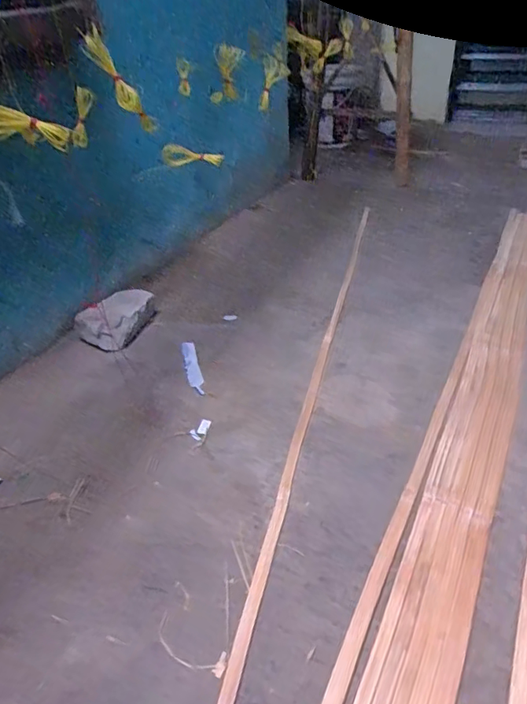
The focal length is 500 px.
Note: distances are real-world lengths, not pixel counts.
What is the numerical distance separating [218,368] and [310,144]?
1439 millimetres

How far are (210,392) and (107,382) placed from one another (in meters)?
0.26

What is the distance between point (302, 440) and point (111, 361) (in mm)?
524

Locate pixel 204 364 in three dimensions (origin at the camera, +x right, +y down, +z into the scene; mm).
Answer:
(-138, 30, 1185)

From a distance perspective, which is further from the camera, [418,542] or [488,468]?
[488,468]

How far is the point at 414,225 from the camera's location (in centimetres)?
192.4

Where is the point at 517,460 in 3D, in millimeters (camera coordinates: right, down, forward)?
(442, 189, 880)

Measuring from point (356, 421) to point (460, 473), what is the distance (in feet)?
0.71

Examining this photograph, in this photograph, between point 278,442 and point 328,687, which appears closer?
point 328,687

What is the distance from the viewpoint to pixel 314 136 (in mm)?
2206

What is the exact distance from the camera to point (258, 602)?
71.1 cm

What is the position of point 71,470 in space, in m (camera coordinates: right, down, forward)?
(-0.360, 0.223, 0.950)

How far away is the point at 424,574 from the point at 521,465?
287 millimetres

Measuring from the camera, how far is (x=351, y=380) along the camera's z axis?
111.9 centimetres

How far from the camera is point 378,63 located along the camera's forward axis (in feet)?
7.94

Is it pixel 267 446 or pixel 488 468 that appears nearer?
pixel 488 468

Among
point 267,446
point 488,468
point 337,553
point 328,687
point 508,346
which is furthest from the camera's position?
point 508,346

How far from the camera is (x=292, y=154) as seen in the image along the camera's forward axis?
2164 mm

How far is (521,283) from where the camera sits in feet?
4.52

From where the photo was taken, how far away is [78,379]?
1.20 metres

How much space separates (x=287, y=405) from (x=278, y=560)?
1.246 ft

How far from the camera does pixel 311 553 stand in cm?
76.9

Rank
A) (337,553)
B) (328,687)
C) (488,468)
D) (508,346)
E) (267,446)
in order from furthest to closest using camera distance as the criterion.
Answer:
1. (508,346)
2. (267,446)
3. (488,468)
4. (337,553)
5. (328,687)
